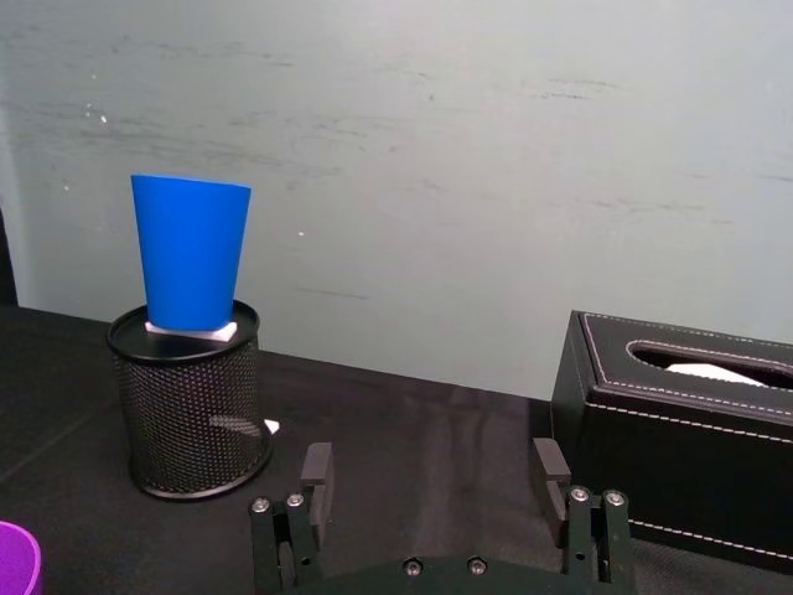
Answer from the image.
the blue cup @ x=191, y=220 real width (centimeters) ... 4.9
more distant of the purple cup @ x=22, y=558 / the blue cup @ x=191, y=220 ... blue cup
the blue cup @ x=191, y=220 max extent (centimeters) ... 8.1
